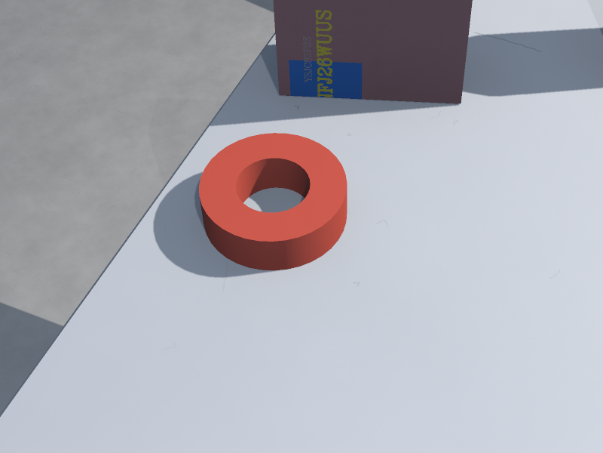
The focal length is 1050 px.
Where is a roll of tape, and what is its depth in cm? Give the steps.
Position in the image: (277, 230)
Edges: (200, 201), (346, 201)
Size in the image = 346 - 200 = 146 px
Real size ≈ 6.2 cm
Depth = focal length · real size / size in the image = 1050 · 6.2 / 146 = 44.6 cm
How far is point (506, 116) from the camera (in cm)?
49.9
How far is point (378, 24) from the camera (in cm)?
47.4
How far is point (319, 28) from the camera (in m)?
0.479
